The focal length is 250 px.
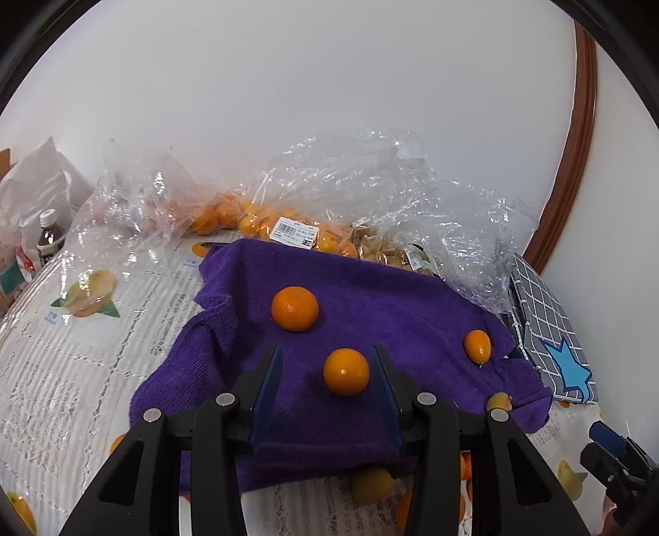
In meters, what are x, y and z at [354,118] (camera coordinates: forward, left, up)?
(0.348, -0.048, 0.275)

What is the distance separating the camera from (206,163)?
35.4cm

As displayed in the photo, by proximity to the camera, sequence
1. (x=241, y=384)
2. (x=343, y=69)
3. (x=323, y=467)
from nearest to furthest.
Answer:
1. (x=241, y=384)
2. (x=323, y=467)
3. (x=343, y=69)

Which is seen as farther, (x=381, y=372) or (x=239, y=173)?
(x=239, y=173)

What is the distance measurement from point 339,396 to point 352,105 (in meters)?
0.409

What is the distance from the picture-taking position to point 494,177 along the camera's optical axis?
1.404 ft

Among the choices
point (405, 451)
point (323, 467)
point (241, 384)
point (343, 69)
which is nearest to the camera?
point (405, 451)

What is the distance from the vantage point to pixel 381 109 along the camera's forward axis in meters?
0.341

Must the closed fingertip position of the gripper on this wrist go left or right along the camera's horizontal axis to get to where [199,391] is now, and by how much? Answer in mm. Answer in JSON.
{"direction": "left", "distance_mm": 67}

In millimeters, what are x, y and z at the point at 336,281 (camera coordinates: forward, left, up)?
(282, -13, 5)

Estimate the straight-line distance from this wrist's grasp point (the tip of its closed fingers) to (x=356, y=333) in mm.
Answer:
109

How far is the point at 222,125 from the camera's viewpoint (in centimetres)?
32.2

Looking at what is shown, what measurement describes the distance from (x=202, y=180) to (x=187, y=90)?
0.553 ft

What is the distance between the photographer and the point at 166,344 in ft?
0.541

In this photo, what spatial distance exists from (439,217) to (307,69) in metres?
0.316

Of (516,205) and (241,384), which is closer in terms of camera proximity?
(241,384)

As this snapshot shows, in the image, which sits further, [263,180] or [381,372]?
[263,180]

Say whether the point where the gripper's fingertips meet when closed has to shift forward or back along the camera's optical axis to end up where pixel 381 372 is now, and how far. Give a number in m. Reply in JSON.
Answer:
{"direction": "back", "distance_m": 0.032}

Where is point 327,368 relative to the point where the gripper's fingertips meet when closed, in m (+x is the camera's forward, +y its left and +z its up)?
(0.039, -0.002, -0.022)

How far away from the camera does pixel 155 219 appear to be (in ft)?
0.713

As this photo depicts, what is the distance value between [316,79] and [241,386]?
42.4cm

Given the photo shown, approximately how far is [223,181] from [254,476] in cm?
40.9

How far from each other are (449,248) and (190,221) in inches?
14.07

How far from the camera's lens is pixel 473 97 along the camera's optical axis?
0.325 meters

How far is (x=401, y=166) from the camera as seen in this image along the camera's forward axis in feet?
1.245

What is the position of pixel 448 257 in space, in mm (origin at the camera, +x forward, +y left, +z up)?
(339, -180, 43)

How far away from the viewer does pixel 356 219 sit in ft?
1.208
